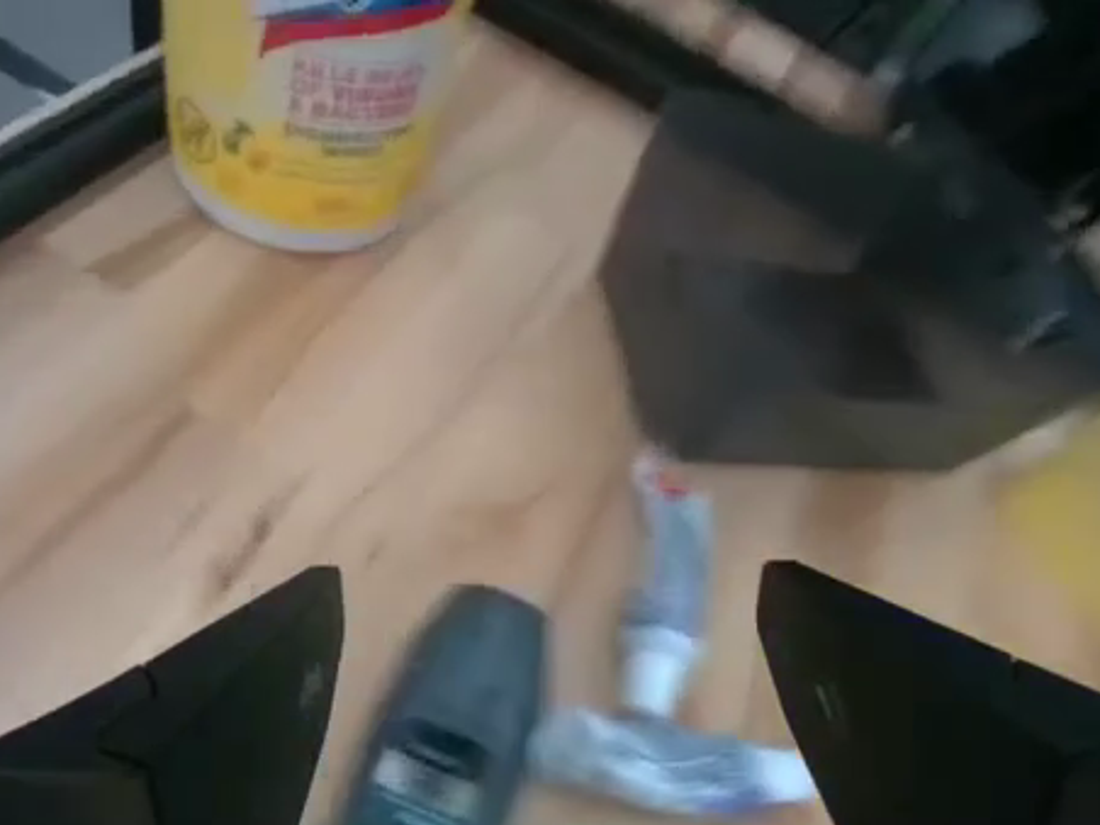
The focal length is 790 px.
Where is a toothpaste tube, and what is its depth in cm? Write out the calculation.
Location: (665, 609)
Endpoints: (642, 582), (707, 587)
Apparent span = √((707 - 642)² + (587 - 582)²) = 65 px
Physical span ≈ 2.5 cm
Depth = focal length × physical span / apparent span = 790 × 2.5 / 65 = 30.4 cm
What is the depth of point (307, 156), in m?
0.288
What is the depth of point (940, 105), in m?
0.473
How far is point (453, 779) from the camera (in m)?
0.201
